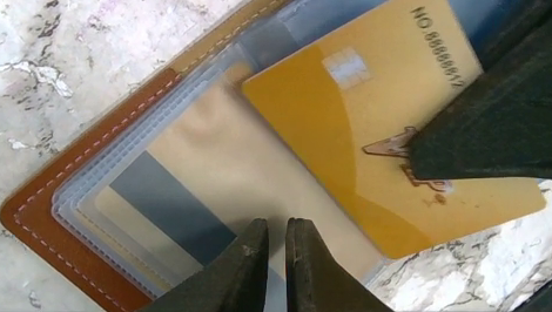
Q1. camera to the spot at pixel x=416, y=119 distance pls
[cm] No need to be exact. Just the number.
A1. 13

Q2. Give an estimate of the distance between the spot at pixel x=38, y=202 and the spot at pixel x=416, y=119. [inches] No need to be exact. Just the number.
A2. 4

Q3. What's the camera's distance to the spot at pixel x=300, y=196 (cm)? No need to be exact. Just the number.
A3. 15

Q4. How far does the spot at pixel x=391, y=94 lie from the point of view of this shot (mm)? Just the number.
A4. 128

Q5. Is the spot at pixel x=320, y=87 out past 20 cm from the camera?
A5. nope

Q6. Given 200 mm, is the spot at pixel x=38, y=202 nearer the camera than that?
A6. yep

